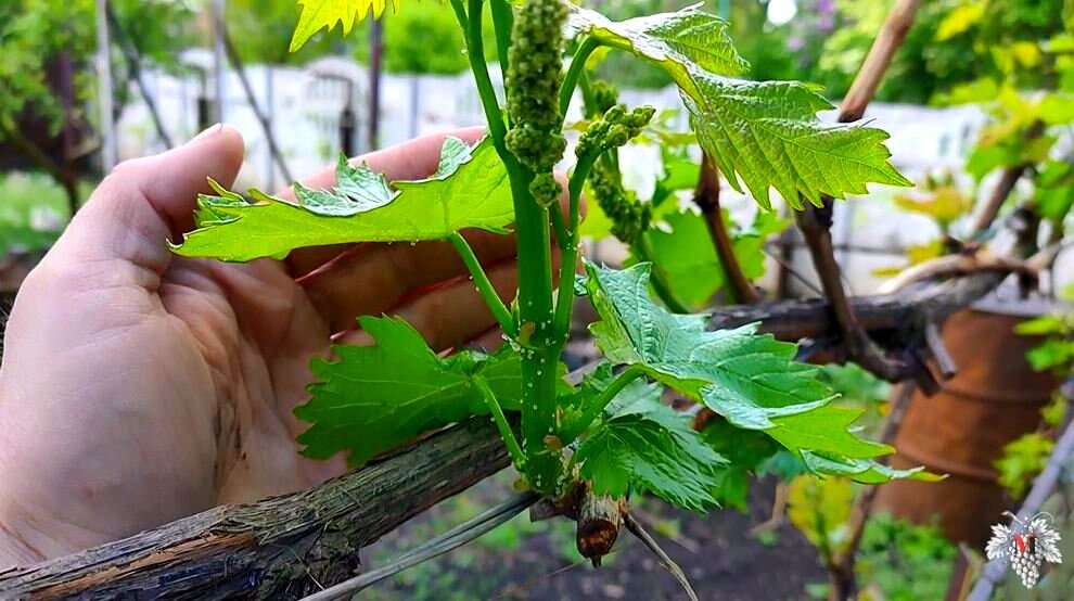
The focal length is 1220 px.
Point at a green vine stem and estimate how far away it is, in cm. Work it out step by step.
Pixel: (571, 248)
Opposite edges: (560, 335), (586, 155)
Size in the image = sqrt((586 - 560)^2 + (335 - 155)^2) = 182 px
Physical size: about 5.5 cm
Depth = focal length * physical size / size in the image = 1220 * 5.5 / 182 = 36.9 cm
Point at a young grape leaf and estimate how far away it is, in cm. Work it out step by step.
Pixel: (358, 209)
Opposite edges: (173, 248), (508, 187)
Size in the image = sqrt((508 - 173)^2 + (248 - 187)^2) = 341 px
Physical size: about 10.0 cm
Depth = focal length * physical size / size in the image = 1220 * 10.0 / 341 = 35.8 cm
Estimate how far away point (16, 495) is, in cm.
40.7
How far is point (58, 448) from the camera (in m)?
0.413
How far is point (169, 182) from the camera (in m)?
0.458
